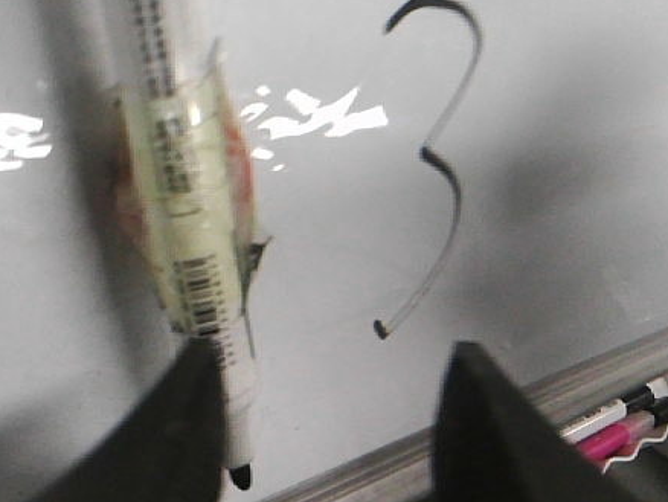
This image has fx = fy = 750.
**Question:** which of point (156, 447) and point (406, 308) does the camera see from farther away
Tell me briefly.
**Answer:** For point (156, 447) versus point (406, 308), the deeper object is point (406, 308).

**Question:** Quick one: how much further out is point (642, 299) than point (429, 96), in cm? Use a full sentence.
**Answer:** The depth offset of point (642, 299) relative to point (429, 96) is 11.0 cm.

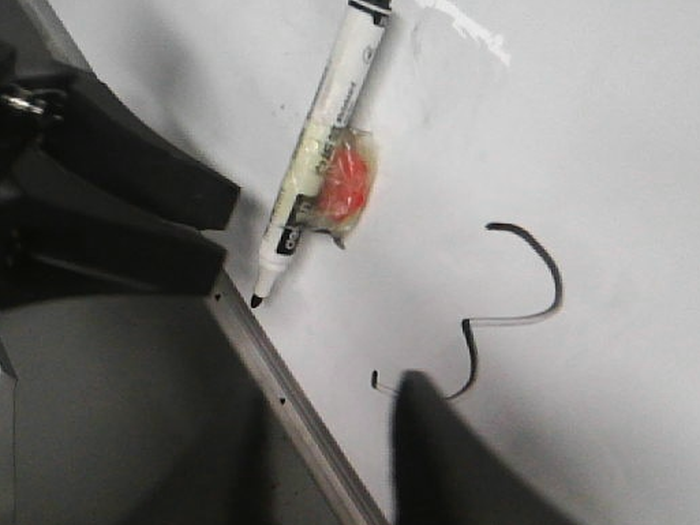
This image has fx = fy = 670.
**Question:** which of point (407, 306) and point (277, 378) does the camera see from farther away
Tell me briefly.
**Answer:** For point (407, 306) versus point (277, 378), the deeper object is point (277, 378).

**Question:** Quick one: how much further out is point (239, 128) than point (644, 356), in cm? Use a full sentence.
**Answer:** The depth offset of point (239, 128) relative to point (644, 356) is 11.3 cm.

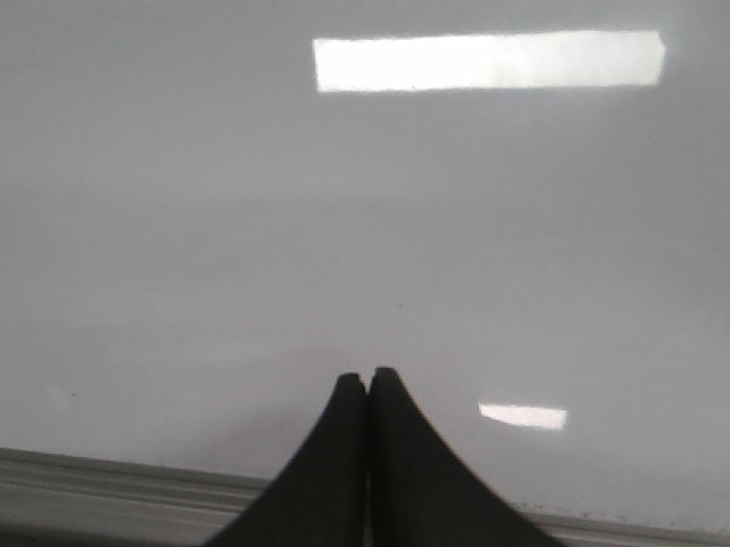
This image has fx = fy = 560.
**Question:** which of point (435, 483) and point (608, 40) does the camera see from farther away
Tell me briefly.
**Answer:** For point (435, 483) versus point (608, 40), the deeper object is point (608, 40).

